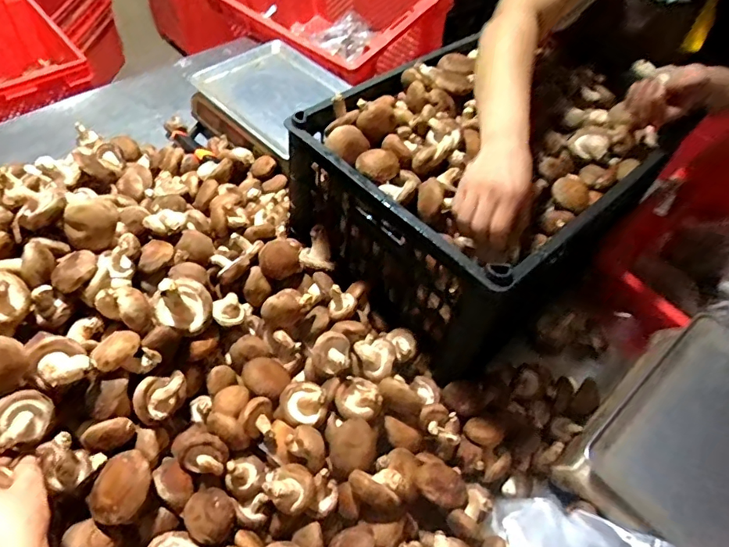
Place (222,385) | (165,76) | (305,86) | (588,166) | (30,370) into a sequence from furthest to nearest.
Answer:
(165,76) > (305,86) > (588,166) > (222,385) > (30,370)

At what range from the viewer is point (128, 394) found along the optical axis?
20.57 inches

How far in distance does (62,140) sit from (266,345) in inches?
29.04

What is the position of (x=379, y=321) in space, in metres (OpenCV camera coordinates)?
(0.021, 0.069, 0.699)

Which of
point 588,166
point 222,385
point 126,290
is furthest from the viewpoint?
point 588,166

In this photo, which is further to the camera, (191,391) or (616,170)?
(616,170)

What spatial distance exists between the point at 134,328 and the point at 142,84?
30.12 inches

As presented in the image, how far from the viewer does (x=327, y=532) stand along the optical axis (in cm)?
56.0

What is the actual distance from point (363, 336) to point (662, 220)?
25.93 inches

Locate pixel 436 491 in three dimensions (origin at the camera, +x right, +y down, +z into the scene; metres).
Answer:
(0.082, 0.250, 0.558)

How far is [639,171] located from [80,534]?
0.778 meters

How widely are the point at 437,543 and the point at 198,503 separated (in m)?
0.265

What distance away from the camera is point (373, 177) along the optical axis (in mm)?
601

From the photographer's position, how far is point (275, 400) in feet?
1.968

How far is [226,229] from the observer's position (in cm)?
69.7

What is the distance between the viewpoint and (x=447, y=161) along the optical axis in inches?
24.71

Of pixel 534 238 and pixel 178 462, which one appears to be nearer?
pixel 178 462

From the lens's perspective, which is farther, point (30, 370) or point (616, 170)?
point (616, 170)

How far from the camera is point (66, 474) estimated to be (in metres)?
0.471

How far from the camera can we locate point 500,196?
0.518 meters

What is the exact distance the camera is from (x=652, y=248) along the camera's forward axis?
0.955 m

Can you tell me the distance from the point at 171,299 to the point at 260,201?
0.957ft

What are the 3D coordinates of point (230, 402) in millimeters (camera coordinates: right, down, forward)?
(-160, 153, 580)
